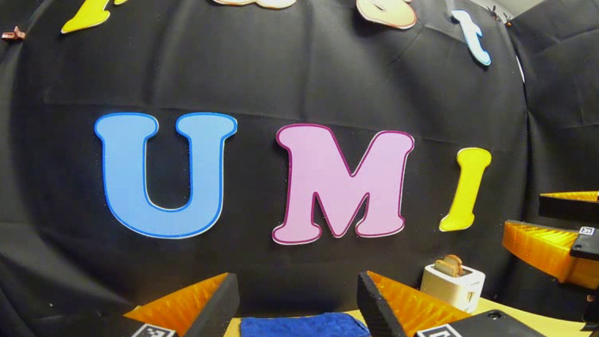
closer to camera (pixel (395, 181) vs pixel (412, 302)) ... pixel (412, 302)
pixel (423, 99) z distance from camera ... 630 mm
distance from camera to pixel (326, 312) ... 656 mm
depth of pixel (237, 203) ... 546 mm
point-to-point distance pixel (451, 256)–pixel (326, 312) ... 437 mm
